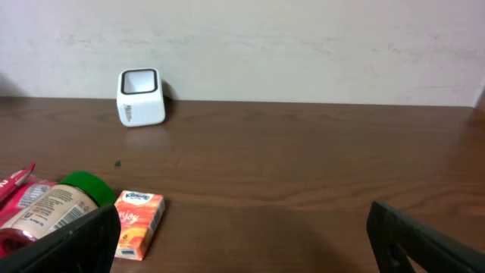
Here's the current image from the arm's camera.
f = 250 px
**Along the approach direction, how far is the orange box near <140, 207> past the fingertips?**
14.7cm or so.

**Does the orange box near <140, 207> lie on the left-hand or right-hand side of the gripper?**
My answer: left.

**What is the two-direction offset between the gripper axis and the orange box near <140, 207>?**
Move the gripper 11.5cm left and 11.9cm down.

